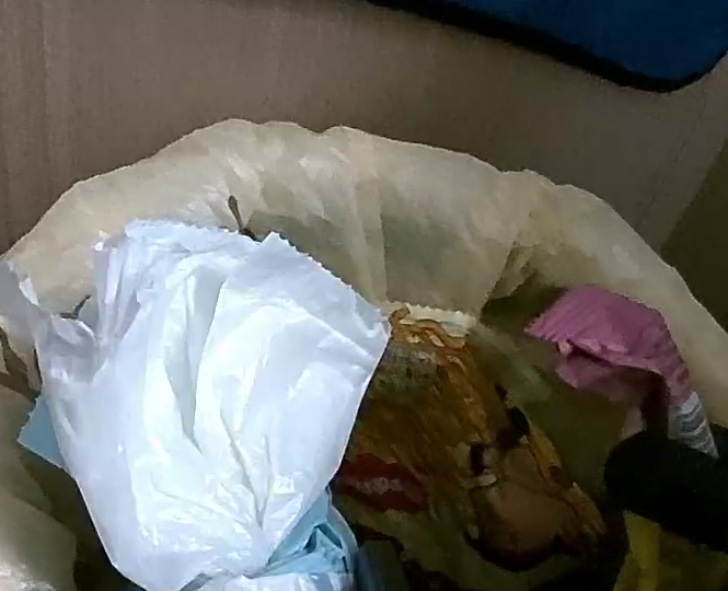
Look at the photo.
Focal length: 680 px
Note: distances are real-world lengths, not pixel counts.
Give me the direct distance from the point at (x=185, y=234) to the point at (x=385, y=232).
0.10 metres or so.

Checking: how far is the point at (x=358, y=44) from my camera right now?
The point at (x=358, y=44) sits about 0.21 metres away.

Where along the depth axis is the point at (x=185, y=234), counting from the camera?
Estimated at 0.12 metres.

